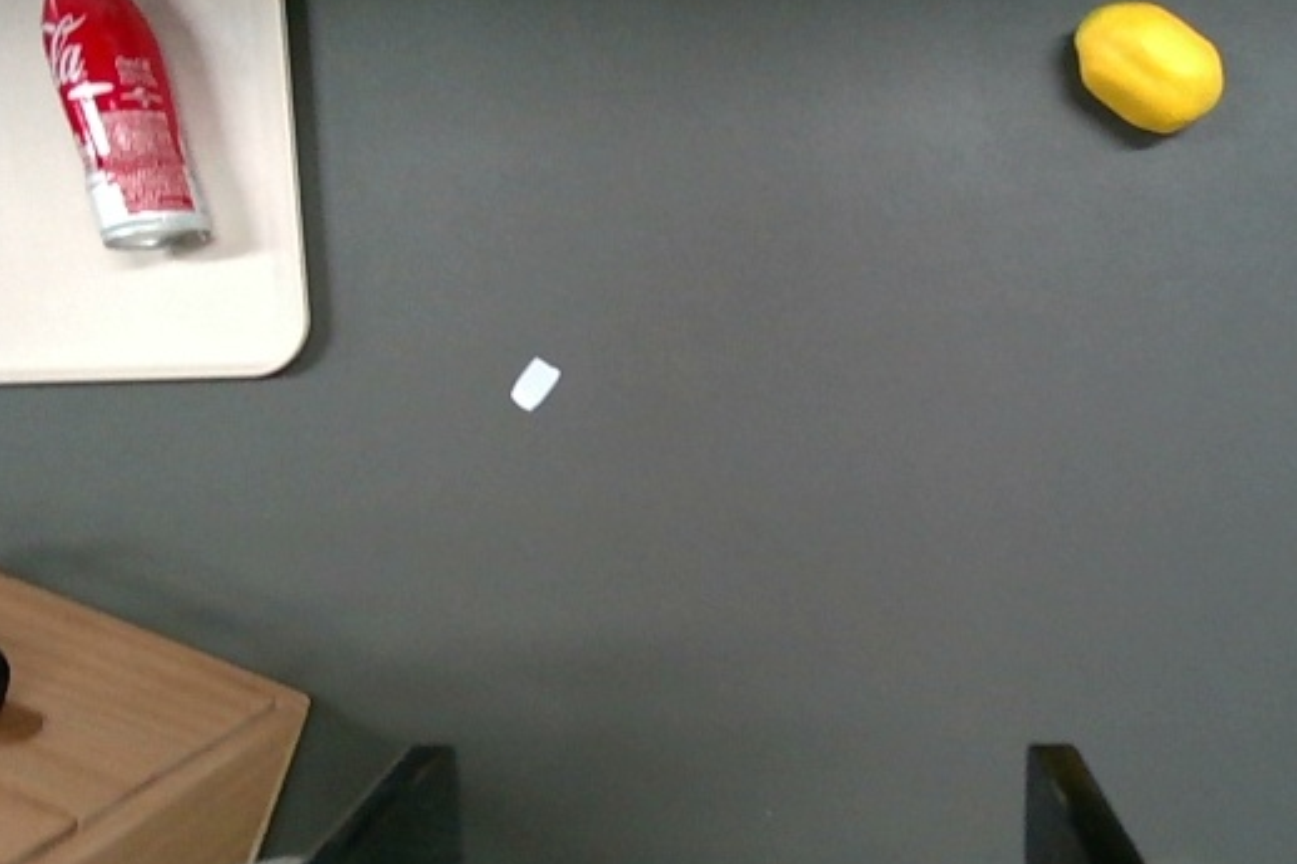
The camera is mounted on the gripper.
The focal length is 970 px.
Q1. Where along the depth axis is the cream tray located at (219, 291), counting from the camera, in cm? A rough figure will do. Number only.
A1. 56

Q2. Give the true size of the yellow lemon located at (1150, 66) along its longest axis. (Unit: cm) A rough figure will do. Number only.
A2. 8

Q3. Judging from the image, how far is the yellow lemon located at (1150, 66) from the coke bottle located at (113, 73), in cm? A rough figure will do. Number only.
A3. 54

